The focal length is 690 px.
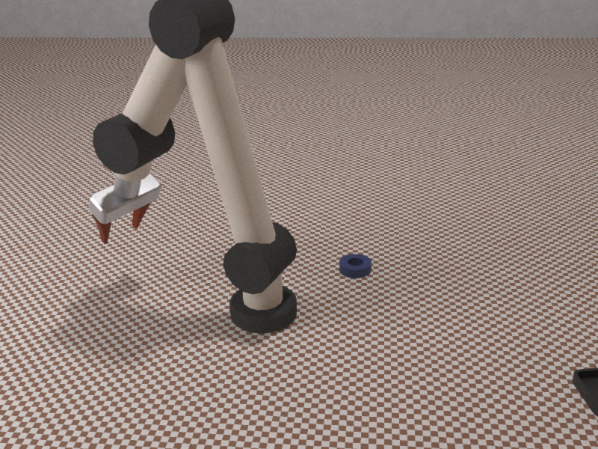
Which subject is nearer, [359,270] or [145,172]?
[145,172]

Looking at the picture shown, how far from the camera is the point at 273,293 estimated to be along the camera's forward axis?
122.5 centimetres

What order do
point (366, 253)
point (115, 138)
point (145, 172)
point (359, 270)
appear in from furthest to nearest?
1. point (366, 253)
2. point (359, 270)
3. point (145, 172)
4. point (115, 138)

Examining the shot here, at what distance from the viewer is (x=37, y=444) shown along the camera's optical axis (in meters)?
1.001

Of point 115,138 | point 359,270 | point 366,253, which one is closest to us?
point 115,138

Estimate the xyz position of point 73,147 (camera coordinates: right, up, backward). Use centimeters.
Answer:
(-68.2, 23.2, -209.3)

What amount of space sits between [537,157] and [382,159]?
0.433 meters

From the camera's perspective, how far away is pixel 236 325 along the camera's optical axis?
48.93 inches

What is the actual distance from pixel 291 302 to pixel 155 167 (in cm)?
84.5

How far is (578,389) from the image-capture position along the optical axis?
1.075 m

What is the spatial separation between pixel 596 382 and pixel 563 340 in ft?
0.374

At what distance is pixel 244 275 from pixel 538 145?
1.195 meters

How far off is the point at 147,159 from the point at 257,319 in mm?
335

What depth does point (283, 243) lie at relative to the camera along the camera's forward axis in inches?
47.69

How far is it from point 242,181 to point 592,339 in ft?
2.161

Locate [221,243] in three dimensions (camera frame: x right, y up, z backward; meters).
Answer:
(-0.171, -0.042, -1.531)

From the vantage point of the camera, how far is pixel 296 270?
142.0 centimetres

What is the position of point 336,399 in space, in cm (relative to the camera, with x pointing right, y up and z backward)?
(5.8, -27.1, -107.0)

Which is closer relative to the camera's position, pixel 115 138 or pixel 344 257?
pixel 115 138

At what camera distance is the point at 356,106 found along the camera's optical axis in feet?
7.861

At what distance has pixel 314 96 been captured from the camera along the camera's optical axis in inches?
98.83

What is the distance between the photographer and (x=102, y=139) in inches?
44.50

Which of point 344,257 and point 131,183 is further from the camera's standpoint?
point 344,257
